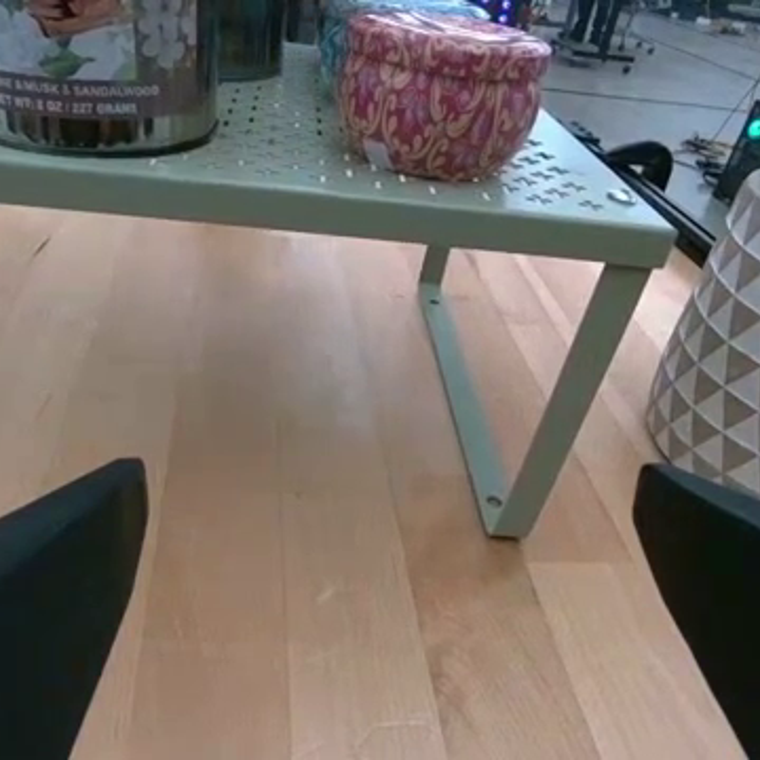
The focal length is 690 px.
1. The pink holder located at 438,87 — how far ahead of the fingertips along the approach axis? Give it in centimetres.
10.7 centimetres
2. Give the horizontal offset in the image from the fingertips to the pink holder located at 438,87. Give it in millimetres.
16 millimetres to the right
